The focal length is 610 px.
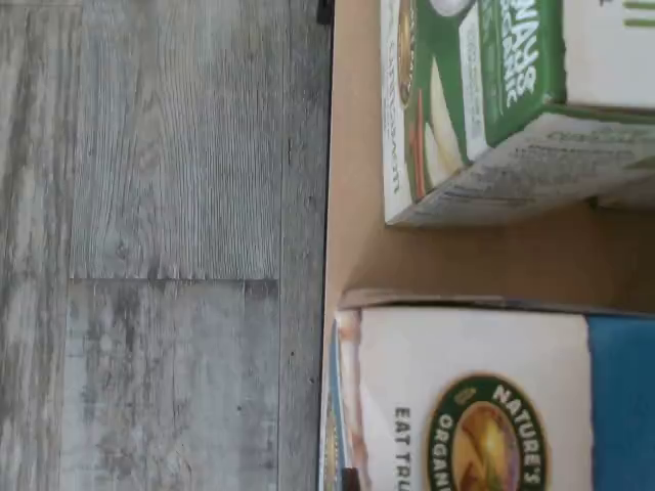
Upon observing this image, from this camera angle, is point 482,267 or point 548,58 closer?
point 548,58

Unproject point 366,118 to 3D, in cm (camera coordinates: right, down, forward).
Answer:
(1.6, -7.3, 32.4)

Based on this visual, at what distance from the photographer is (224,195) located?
15.66 inches

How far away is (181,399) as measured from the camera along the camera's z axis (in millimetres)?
386

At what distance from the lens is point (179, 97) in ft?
1.319

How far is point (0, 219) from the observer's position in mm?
391

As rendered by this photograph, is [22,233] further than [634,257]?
Yes

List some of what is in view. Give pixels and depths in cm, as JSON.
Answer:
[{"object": "green-fronted carton", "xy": [490, 81], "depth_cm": 14.7}, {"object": "bottom shelf", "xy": [451, 257], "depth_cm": 31.8}]

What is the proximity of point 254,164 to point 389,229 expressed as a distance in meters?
0.124

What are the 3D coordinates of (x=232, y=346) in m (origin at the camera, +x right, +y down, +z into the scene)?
(-0.065, 0.057, 0.390)

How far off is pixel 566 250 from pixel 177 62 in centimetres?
26.7

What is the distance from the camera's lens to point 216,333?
39.0cm

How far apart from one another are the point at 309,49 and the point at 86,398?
263 millimetres

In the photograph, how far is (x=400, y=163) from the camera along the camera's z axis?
25.9cm

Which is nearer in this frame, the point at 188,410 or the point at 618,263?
the point at 618,263

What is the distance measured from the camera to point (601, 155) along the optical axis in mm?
151

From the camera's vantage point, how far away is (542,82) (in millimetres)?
121

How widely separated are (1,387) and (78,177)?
138 millimetres
